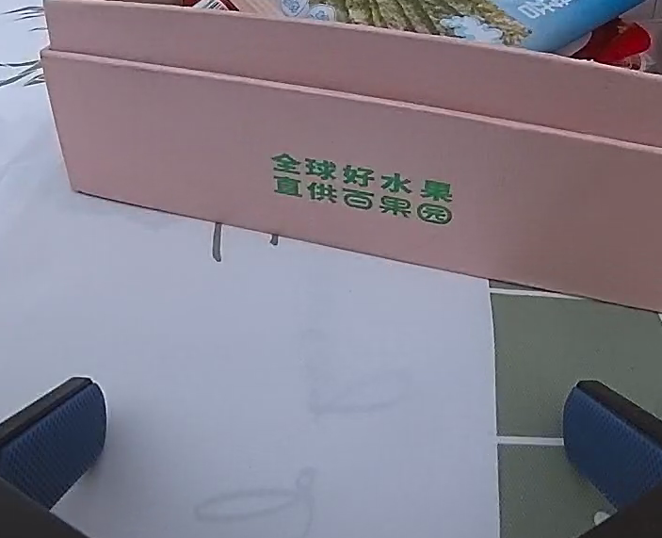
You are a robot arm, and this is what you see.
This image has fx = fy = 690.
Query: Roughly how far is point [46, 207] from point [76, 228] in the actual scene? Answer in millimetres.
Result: approx 18 millimetres
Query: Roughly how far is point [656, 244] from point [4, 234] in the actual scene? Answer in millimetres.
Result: approx 193 millimetres
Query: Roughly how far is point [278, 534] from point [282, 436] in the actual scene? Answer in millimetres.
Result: approx 25 millimetres
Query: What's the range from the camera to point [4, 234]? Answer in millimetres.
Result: I'd say 208 millimetres.
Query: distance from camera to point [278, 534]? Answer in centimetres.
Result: About 13.8 centimetres from the camera.
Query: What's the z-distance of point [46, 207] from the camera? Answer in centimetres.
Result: Depth: 21.9 centimetres.
